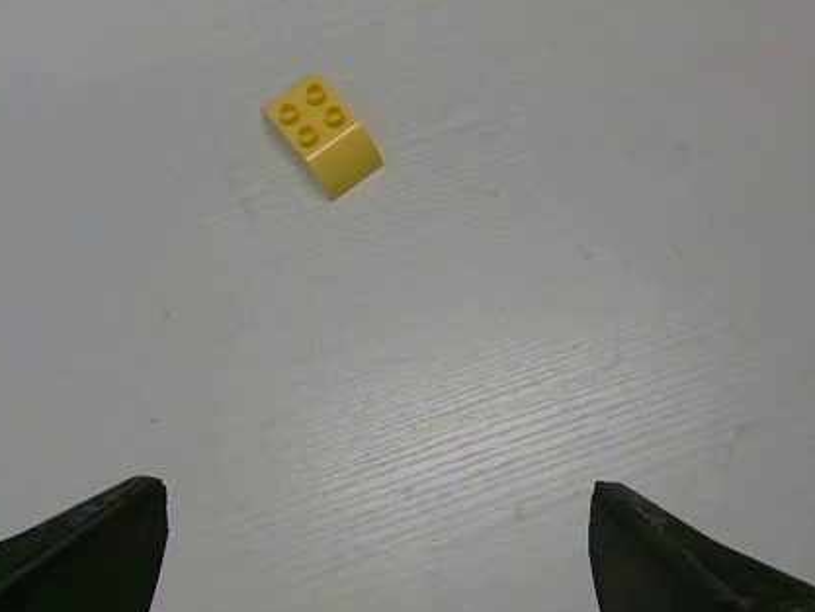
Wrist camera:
**Question:** dist the small yellow brick at <323, 135> to the table at <612, 323>? Tell me briefly.
**Answer:** Estimated: 161 mm.

**Question:** width of the small yellow brick at <323, 135>? Tell me briefly.
**Answer:** About 31 mm.

**Question:** Length of the small yellow brick at <323, 135>? Tell me briefly.
**Answer:** Estimated 57 mm.

**Question:** depth from camera for the table at <612, 323>
Answer in a sentence.
**Answer:** The depth is 341 mm.

